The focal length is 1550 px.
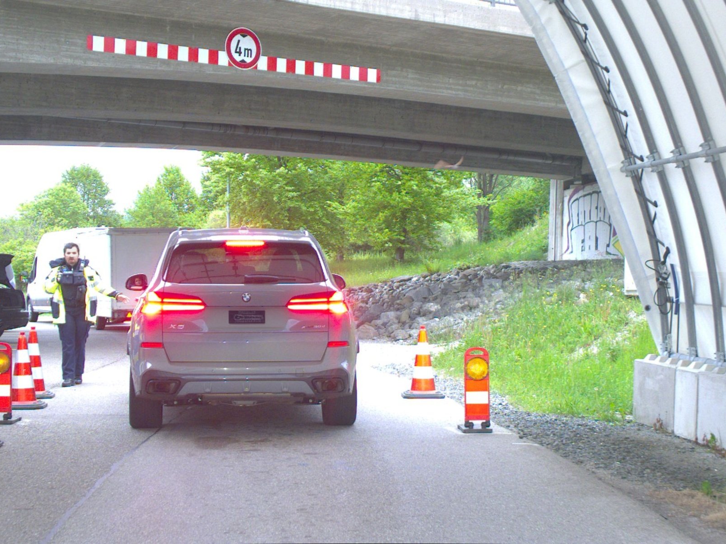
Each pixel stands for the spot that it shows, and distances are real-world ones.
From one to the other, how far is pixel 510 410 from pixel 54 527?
25.1ft

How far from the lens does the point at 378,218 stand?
5294 centimetres

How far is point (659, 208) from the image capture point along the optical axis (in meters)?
14.6

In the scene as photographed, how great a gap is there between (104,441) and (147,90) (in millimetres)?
20296

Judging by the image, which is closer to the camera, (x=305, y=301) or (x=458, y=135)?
(x=305, y=301)

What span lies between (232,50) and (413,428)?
14.8 metres

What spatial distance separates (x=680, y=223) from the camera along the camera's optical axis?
14.3 metres

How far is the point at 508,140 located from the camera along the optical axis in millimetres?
37634

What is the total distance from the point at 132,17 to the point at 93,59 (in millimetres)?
1031

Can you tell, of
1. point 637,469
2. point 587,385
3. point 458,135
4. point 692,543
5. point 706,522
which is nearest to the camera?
point 692,543

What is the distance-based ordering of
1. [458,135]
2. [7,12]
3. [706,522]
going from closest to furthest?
[706,522], [7,12], [458,135]

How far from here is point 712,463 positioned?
11.8 m

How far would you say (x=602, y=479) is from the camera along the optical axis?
1076 centimetres

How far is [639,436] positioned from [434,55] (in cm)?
1726

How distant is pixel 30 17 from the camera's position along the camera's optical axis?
998 inches

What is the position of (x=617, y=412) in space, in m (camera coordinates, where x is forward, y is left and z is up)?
(15.82, -2.59, -1.42)

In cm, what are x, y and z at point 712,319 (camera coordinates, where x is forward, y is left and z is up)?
(1427, -321, -43)

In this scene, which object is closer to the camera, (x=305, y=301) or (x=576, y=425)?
(x=305, y=301)

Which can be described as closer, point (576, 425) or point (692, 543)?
point (692, 543)

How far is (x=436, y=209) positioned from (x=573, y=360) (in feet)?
111

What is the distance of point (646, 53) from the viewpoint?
1352 centimetres

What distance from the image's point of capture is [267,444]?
12.4 metres

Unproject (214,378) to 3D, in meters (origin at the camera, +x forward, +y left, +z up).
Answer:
(12.57, 1.20, -0.86)
